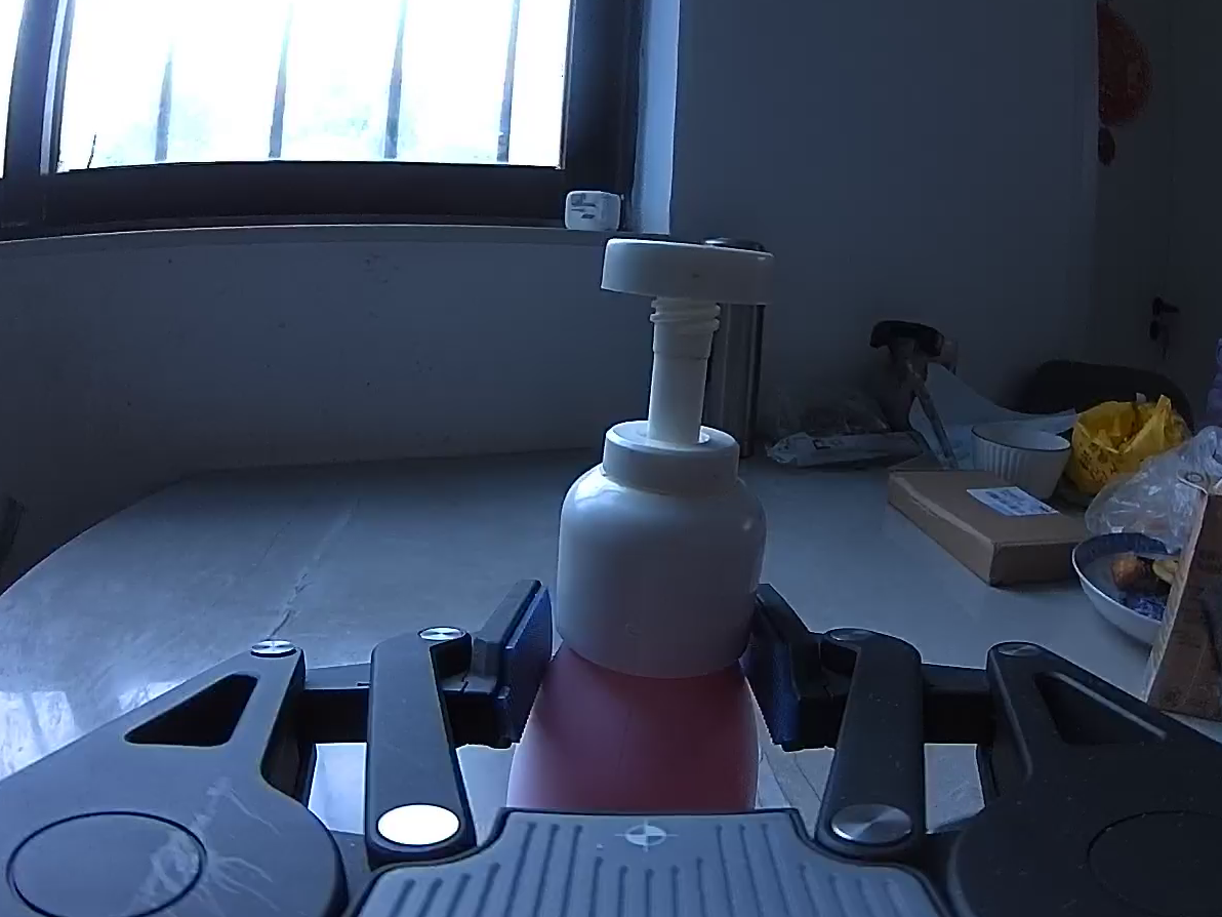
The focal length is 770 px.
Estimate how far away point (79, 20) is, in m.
0.703
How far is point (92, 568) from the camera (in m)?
0.490
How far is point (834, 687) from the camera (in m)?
0.108
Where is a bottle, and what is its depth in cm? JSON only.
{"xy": [644, 710], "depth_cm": 12.0}
